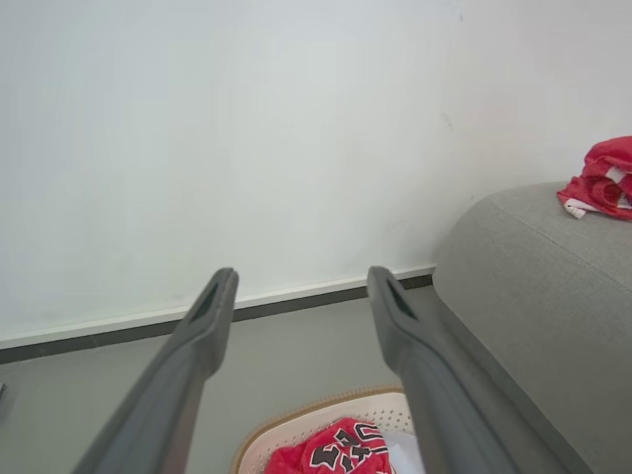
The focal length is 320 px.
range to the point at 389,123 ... 615 millimetres
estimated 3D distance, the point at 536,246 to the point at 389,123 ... 322 millimetres
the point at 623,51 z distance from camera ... 701 millimetres
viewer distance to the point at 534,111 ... 711 millimetres
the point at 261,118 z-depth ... 534 millimetres
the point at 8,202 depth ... 462 millimetres
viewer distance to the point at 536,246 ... 508 millimetres
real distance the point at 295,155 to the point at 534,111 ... 532 millimetres
